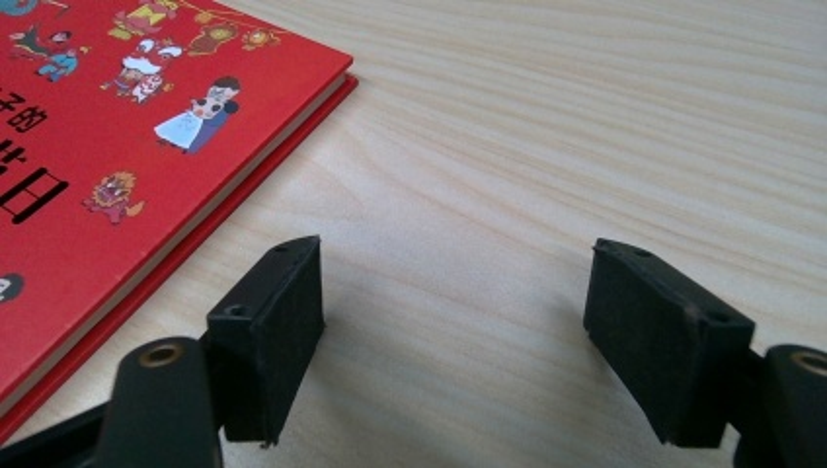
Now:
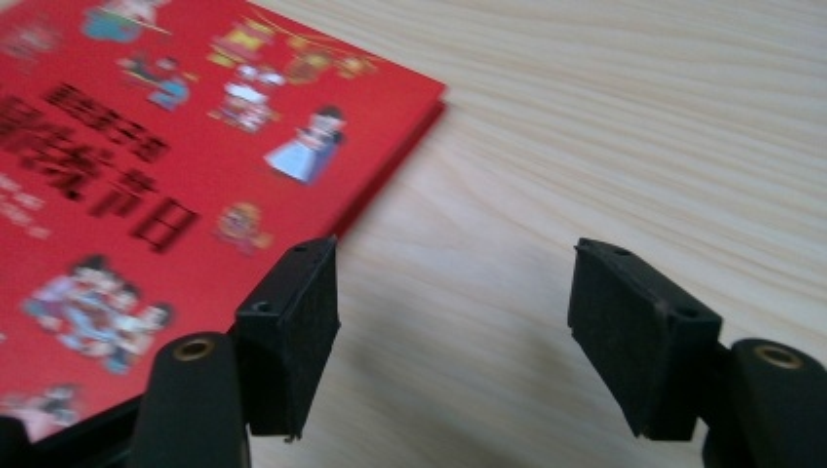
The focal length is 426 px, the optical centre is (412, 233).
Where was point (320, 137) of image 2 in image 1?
[213, 107]
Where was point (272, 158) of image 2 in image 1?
[158, 128]
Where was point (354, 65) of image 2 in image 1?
[258, 38]
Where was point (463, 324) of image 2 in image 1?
[350, 295]
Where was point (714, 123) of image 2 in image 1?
[631, 94]
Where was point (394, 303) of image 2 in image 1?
hidden
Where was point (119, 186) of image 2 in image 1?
out of view
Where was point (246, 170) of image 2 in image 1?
[129, 140]
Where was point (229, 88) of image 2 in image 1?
[124, 61]
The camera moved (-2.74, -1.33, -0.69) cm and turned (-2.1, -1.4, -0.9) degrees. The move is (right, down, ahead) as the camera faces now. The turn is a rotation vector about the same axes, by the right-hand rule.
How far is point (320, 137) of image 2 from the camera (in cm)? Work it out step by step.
In image 1: (213, 107)
Lens distortion: small
Without the rotation = (213, 107) rotated by (2.1, 1.4, 0.9) degrees = (225, 88)
Parallax in x = 225 - 320 = -95 px
Pixels from centre = 225 - 412 = -187 px
Depth = (focal length × move right - pixels from centre × move ahead) / parallax = (426 × (-2.74) - (-187) × (-0.69)) / (-95) = (-1167.24 - 129.03) / (-95) = -1296.27 / (-95) = 13.6 cm
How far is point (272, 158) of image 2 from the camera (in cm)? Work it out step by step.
In image 1: (158, 128)
Lens distortion: small
Without the rotation = (158, 128) rotated by (2.1, 1.4, 0.9) degrees = (171, 109)
Parallax in x = 171 - 272 = -101 px
Pixels from centre = 171 - 412 = -241 px
Depth = (focal length × move right - pixels from centre × move ahead) / parallax = (426 × (-2.74) - (-241) × (-0.69)) / (-101) = (-1167.24 - 166.29) / (-101) = -1333.53 / (-101) = 13.2 cm
